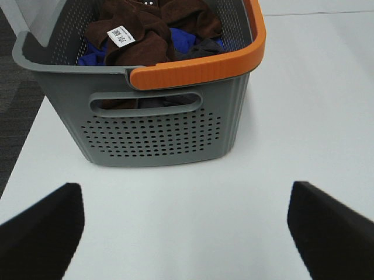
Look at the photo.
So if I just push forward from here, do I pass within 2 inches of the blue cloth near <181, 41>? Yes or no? yes
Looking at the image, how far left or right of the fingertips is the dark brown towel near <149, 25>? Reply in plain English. To line the gripper up with the dark brown towel near <149, 25>, it needs to move 2.0 inches left.
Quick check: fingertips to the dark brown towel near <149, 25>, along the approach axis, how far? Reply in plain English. Counting only the direction the gripper points, the dark brown towel near <149, 25> is ahead of the jaw tips by 14.2 inches.
